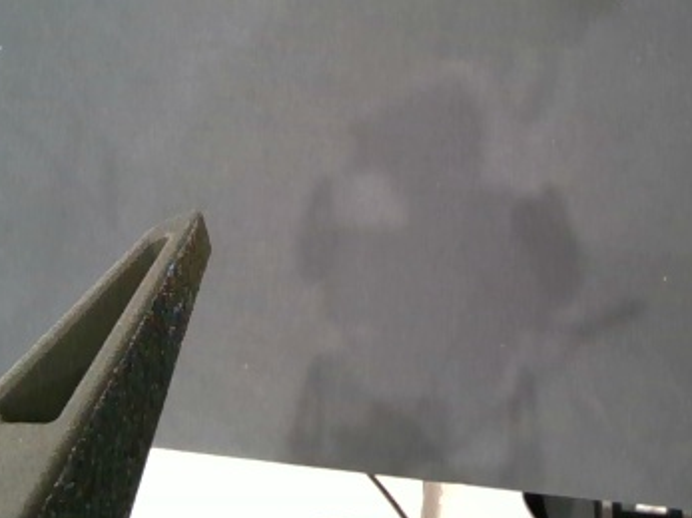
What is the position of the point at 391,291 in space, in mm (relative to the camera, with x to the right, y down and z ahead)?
(24, 17, 325)

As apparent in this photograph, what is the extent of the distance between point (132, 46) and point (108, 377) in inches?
10.29

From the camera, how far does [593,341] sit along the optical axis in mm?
317

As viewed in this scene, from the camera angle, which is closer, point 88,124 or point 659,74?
point 659,74

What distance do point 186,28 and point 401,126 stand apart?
10.9 centimetres

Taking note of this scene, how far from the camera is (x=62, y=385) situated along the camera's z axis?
0.092m

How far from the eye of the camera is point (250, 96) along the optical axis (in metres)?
0.310

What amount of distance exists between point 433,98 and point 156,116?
5.22 inches

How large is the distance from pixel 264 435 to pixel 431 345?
0.342 feet

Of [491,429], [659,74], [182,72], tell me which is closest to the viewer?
[659,74]

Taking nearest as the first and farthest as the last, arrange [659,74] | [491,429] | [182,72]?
[659,74] < [182,72] < [491,429]

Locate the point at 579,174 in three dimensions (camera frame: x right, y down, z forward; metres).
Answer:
(0.111, -0.040, 0.298)

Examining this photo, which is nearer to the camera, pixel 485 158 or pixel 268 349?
pixel 485 158

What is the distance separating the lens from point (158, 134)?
0.320 meters

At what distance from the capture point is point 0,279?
34.9cm

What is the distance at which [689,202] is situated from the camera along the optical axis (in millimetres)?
294

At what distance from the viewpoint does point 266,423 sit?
35.1 centimetres

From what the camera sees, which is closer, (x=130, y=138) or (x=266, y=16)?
(x=266, y=16)

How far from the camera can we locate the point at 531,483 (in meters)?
0.340

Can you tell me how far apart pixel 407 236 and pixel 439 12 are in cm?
10.5

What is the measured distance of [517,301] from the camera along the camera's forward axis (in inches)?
12.48

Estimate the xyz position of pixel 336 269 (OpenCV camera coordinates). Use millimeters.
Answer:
(-4, 6, 326)

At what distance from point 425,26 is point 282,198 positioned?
0.105 m
